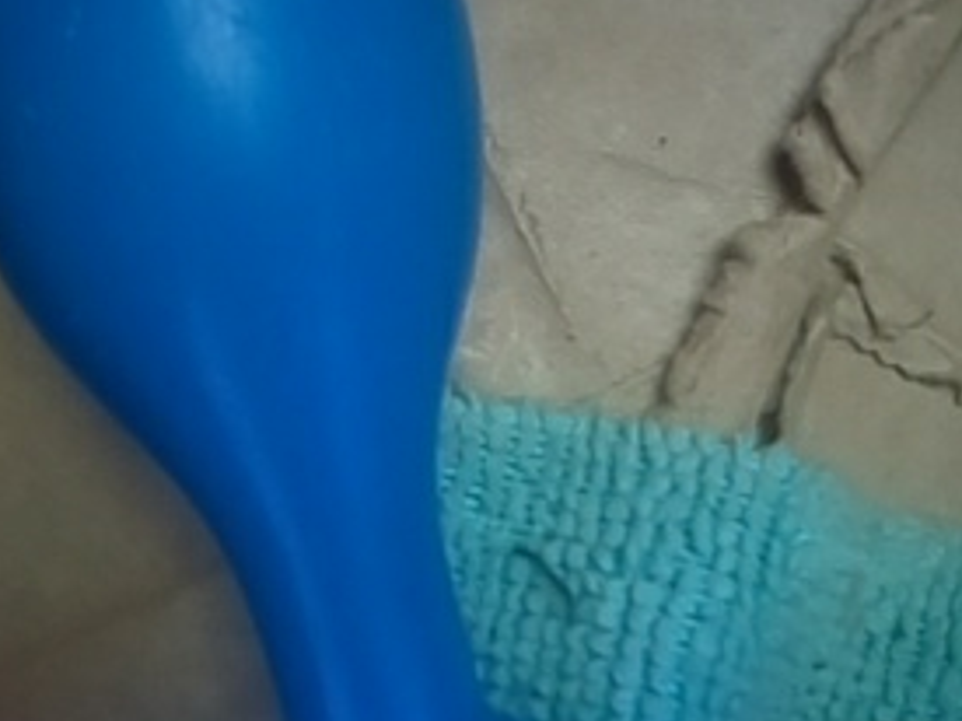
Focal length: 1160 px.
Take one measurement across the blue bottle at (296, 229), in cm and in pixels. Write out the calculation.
Real size: about 2.8 cm
Edge pixels: (18, 293), (479, 188)
Size in pixels = sqrt((479 - 18)^2 + (293 - 188)^2) = 473 px
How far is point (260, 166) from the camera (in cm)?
6.2
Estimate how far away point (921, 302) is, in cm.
9.1
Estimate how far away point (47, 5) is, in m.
0.062
